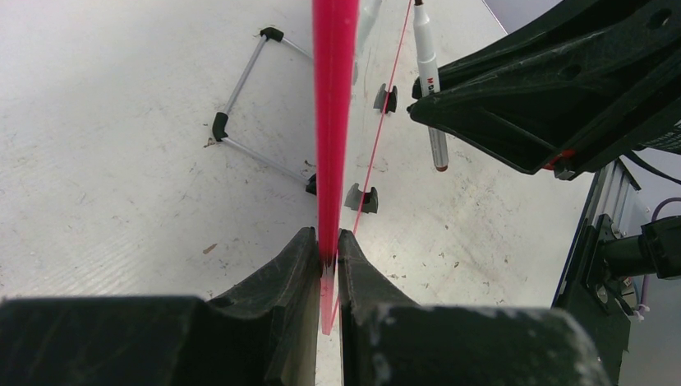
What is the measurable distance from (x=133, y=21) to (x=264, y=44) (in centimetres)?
12.1

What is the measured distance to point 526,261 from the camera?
1.603 ft

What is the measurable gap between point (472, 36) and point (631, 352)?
574mm

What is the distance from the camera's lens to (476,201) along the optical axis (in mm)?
475

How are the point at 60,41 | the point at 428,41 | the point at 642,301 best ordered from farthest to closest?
the point at 642,301 → the point at 60,41 → the point at 428,41

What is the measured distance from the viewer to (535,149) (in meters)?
0.200

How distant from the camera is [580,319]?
504 mm

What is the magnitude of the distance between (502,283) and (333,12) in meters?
0.469

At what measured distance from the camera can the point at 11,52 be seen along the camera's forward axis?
0.252 m

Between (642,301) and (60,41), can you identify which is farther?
(642,301)

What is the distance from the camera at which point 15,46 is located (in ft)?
0.835

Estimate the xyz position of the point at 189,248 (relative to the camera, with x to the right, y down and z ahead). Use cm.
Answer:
(-11.5, 4.2, 27.0)

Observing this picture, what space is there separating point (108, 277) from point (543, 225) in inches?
22.05

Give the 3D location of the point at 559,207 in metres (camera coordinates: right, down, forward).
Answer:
(0.364, 0.025, 0.586)

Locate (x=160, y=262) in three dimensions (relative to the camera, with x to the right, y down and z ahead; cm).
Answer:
(-13.1, 5.0, 25.6)

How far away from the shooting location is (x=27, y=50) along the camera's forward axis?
0.258 metres

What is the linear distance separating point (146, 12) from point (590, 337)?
669 millimetres

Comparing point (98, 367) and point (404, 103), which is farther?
point (404, 103)

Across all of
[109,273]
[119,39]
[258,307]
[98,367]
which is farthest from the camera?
[119,39]

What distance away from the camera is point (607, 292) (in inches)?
21.99

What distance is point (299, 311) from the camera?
0.252ft

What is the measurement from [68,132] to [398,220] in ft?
0.996

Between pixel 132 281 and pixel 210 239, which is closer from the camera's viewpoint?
pixel 132 281
